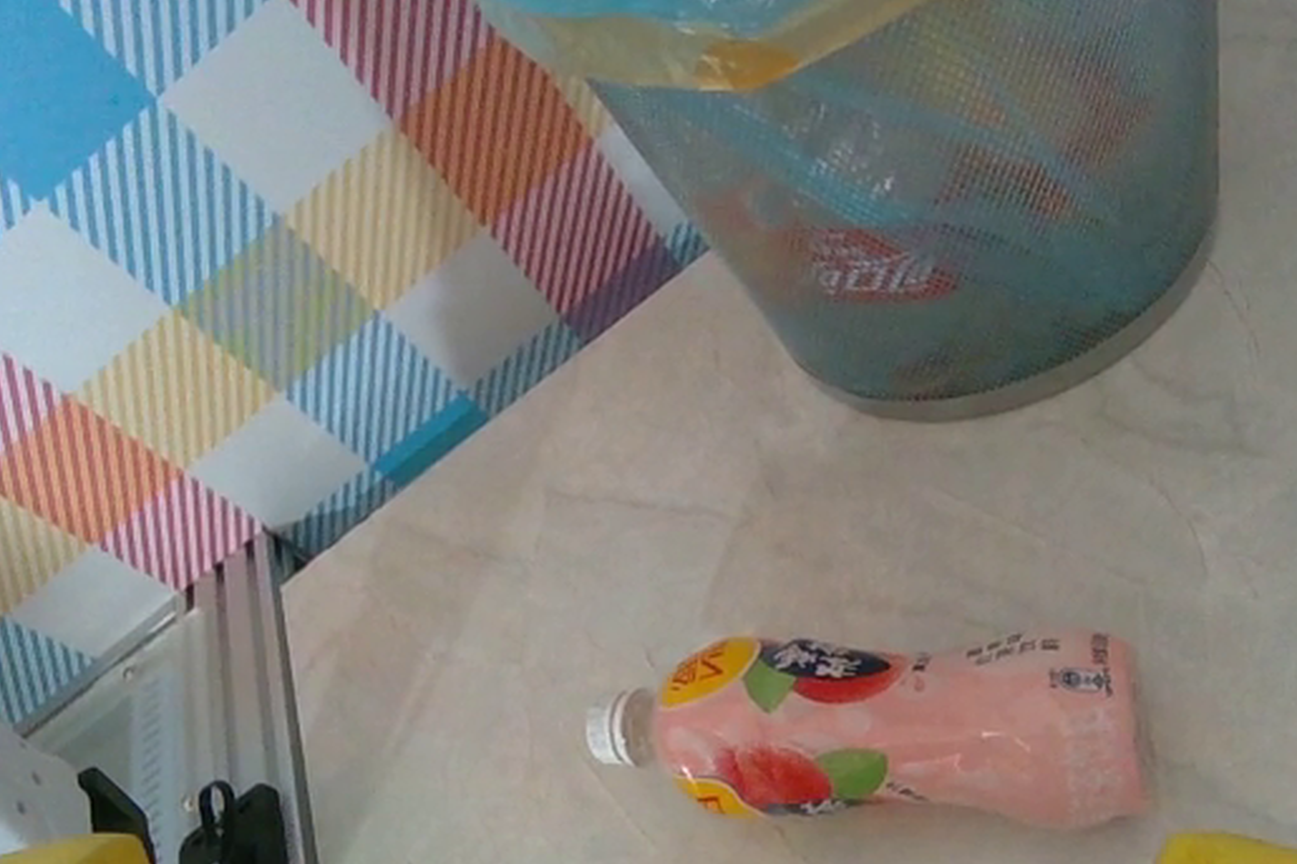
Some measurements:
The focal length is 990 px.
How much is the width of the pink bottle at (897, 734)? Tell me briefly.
Around 5.4 cm across.

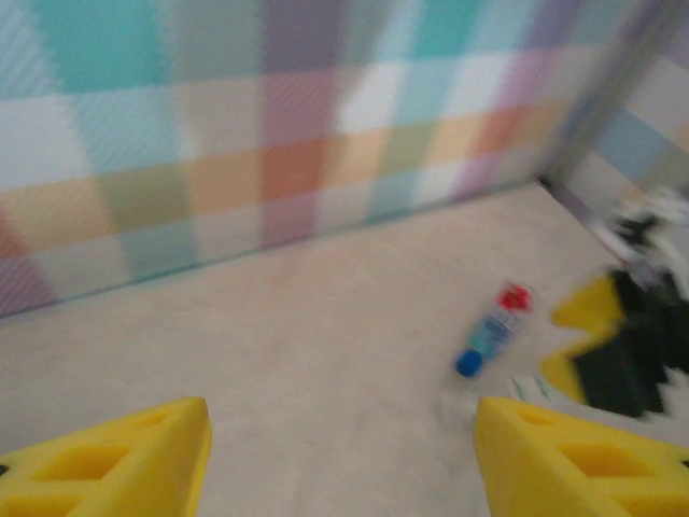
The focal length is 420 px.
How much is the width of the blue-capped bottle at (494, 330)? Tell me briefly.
Around 4.4 cm across.

